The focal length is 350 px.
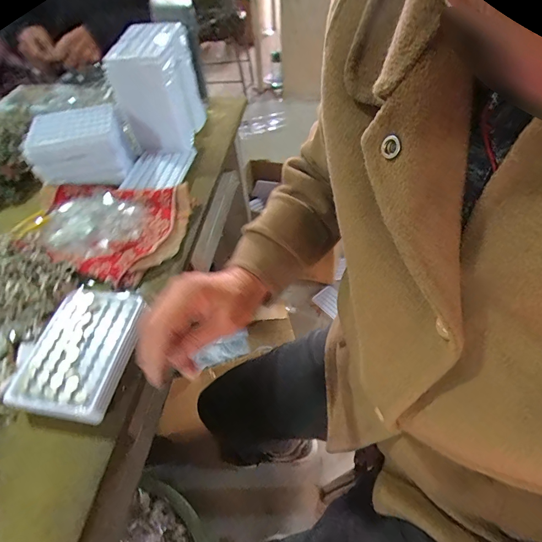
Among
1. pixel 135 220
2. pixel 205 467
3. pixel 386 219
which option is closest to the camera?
pixel 386 219

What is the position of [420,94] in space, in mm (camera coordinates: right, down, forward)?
(69, -81, 159)

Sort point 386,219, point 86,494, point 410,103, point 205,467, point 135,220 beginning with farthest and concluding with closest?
point 205,467 → point 135,220 → point 86,494 → point 386,219 → point 410,103

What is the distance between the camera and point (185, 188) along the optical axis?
1.710ft

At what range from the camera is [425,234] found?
0.179 meters

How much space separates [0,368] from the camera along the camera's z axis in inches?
14.33

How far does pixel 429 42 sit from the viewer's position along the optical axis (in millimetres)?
152

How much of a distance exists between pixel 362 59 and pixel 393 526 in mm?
437

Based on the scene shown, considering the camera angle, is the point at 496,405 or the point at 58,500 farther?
the point at 58,500

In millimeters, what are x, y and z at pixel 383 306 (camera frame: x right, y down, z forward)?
(75, 24, 232)

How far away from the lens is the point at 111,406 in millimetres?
347

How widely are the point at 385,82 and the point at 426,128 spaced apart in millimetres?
30

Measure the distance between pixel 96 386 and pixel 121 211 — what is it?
270 mm

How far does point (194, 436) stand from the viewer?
92.0 centimetres

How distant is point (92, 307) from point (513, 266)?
0.395m

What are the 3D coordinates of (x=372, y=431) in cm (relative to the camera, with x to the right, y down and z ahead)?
(10.4, 16.5, 35.7)

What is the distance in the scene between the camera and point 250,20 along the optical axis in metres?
1.919

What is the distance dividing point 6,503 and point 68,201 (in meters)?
0.378

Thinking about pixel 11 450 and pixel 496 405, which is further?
pixel 11 450

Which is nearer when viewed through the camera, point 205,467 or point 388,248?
point 388,248

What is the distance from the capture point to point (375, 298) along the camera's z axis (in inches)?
9.26

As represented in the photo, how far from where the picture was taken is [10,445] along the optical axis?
330 millimetres

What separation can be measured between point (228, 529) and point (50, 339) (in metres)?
0.738
